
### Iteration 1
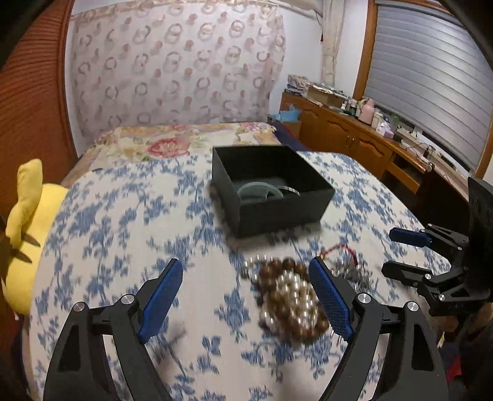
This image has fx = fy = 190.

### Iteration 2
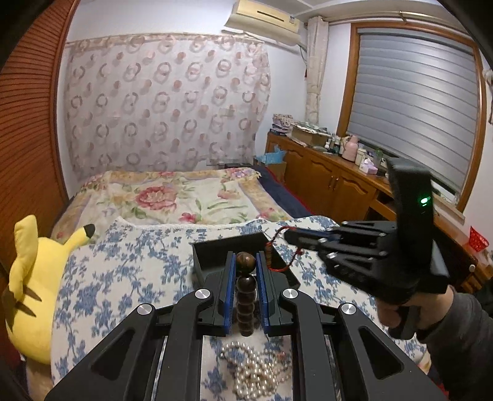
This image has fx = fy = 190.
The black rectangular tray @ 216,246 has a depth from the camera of 12.4 inches.
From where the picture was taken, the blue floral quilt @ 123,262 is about 11.5 inches away.
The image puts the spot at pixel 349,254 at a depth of 5.8 inches.
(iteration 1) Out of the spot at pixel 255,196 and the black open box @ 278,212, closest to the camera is the black open box @ 278,212.
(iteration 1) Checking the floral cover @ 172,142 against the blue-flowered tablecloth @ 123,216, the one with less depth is the blue-flowered tablecloth.
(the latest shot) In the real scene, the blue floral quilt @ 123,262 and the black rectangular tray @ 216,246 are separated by 7.2 inches, point to point.
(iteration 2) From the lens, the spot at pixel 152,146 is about 69.3 inches away.
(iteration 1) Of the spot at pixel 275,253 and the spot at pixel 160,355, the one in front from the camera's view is the spot at pixel 160,355.
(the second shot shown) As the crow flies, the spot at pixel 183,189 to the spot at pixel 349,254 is 44.7 inches.
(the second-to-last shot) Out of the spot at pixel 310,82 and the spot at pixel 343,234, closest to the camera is the spot at pixel 343,234.
